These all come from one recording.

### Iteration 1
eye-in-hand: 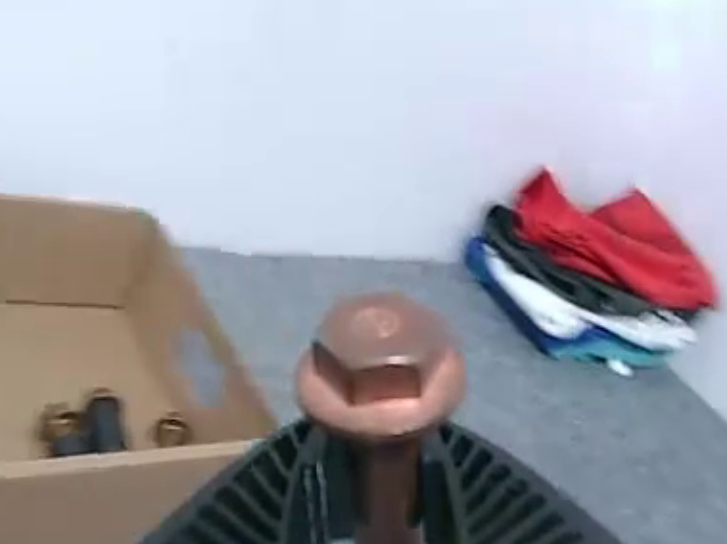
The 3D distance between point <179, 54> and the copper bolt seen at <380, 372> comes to 48 cm.
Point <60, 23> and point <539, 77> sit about 39 cm from each other.
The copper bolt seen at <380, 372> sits 10 cm from the camera.

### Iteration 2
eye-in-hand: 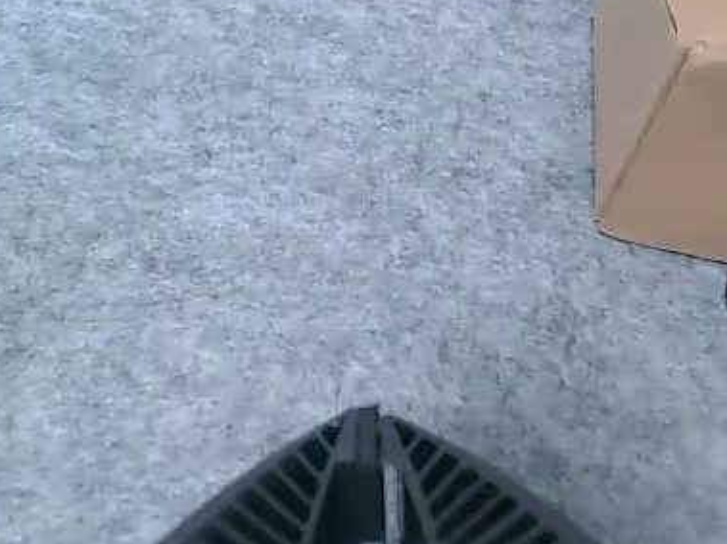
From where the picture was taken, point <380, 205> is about 24 cm away.
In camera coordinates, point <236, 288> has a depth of 22 cm.
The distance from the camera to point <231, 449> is 19 cm.

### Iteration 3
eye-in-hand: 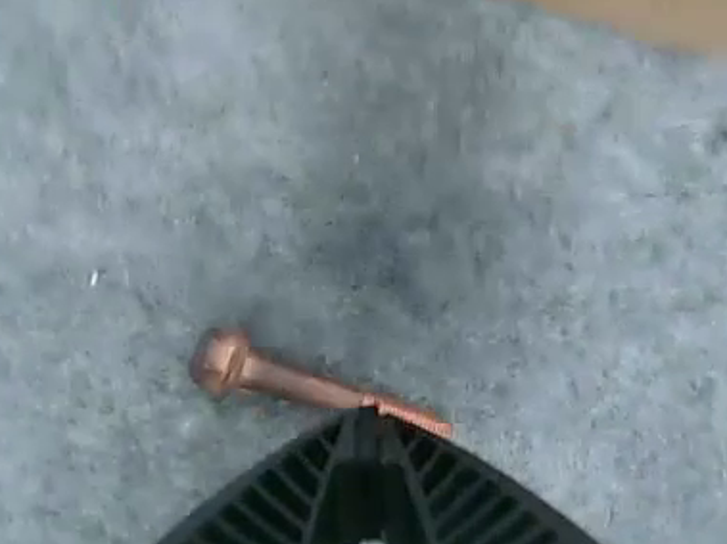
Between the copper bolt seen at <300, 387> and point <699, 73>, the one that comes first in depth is the copper bolt seen at <300, 387>.
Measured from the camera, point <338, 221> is 25 cm away.

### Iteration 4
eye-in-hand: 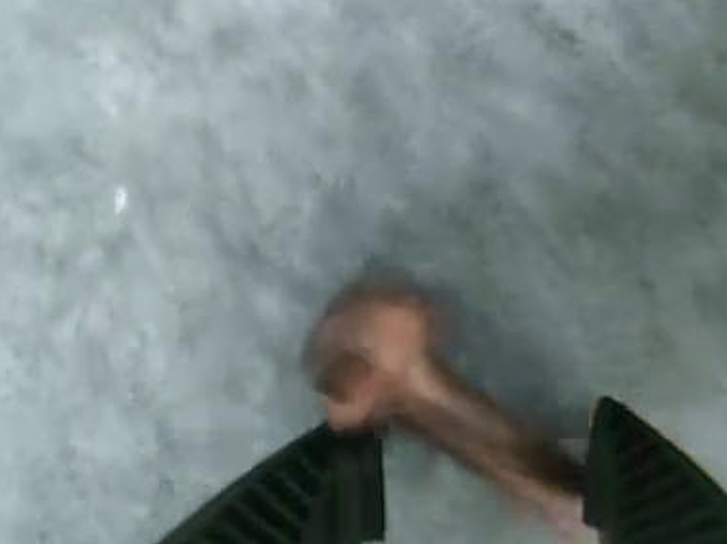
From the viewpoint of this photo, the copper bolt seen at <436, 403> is 11 cm away.
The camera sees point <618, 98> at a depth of 11 cm.
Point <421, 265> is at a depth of 12 cm.
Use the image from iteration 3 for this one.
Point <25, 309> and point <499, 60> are 15 cm apart.
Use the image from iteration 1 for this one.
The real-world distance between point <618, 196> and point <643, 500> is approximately 36 cm.
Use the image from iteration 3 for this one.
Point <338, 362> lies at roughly 24 cm from the camera.
